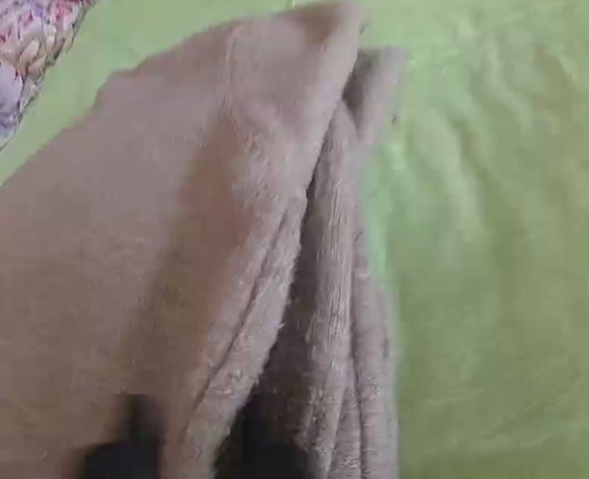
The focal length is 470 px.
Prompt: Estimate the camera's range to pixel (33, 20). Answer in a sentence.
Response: It's about 0.572 m away.

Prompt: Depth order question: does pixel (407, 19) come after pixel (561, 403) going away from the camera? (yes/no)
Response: yes

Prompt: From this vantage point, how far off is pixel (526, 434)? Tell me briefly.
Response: Estimated at 0.107 m.

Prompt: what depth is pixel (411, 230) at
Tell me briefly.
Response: Somewhere near 0.176 m.

